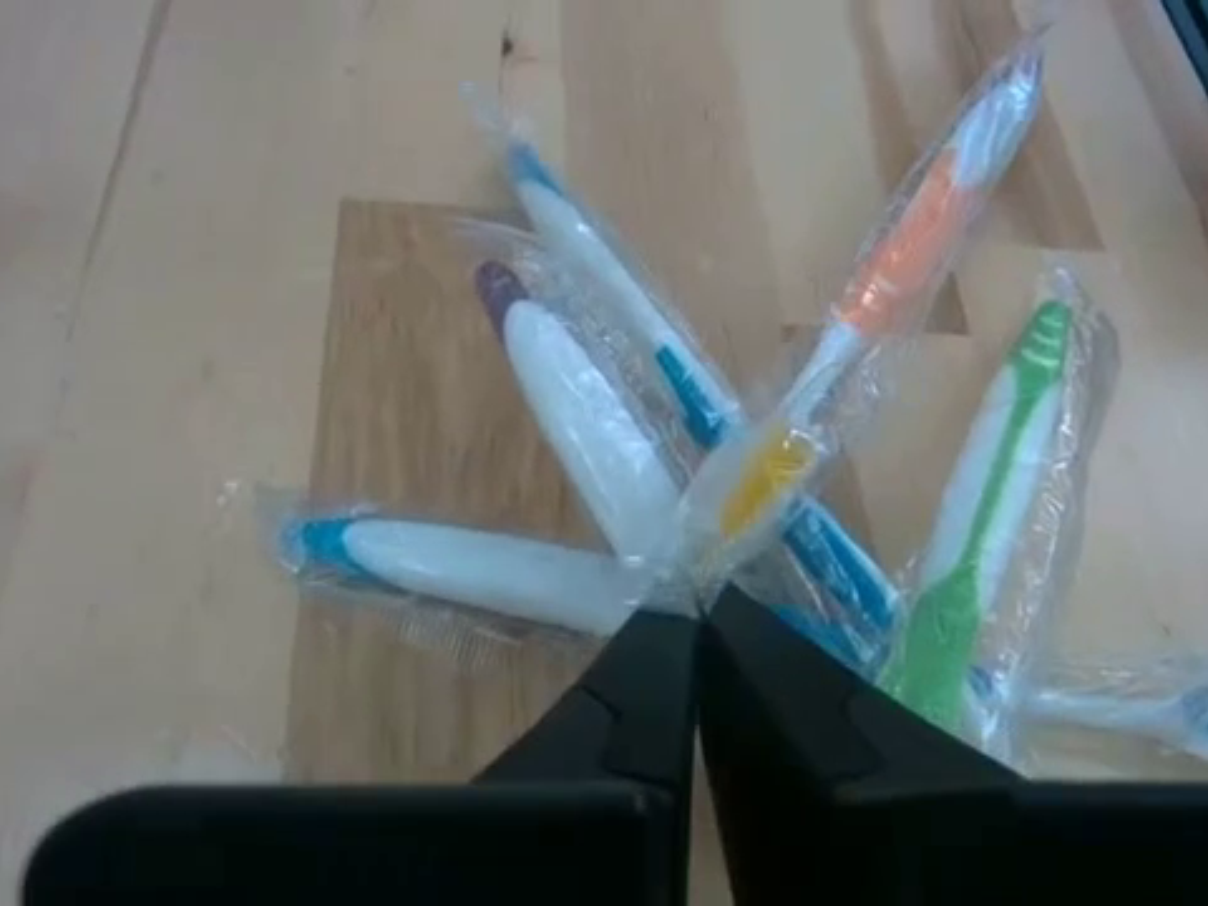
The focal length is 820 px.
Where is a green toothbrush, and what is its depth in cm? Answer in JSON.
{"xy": [990, 492], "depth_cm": 14.0}
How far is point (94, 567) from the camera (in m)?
0.127
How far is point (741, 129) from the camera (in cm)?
19.2
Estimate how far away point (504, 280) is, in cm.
15.7
